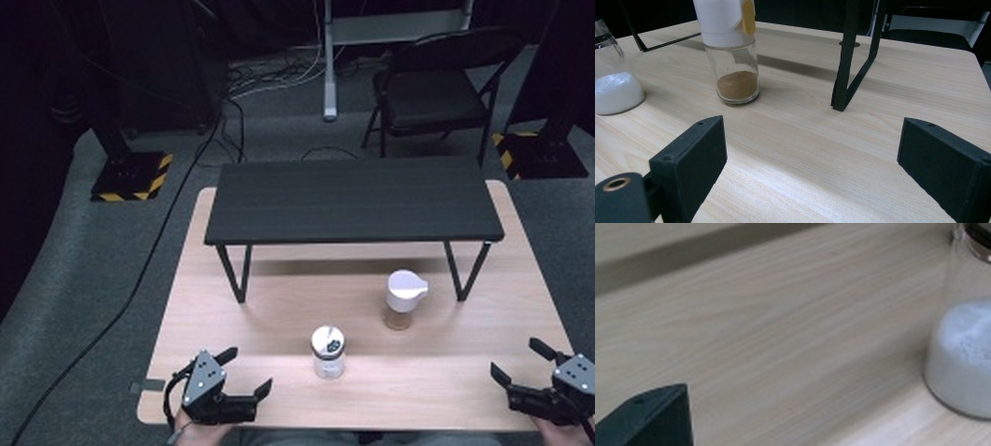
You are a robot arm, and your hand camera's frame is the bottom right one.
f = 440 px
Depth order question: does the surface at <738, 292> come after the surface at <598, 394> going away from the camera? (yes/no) yes
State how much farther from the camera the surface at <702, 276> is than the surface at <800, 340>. approximately 2.0 in
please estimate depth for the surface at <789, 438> approximately 7.2 in
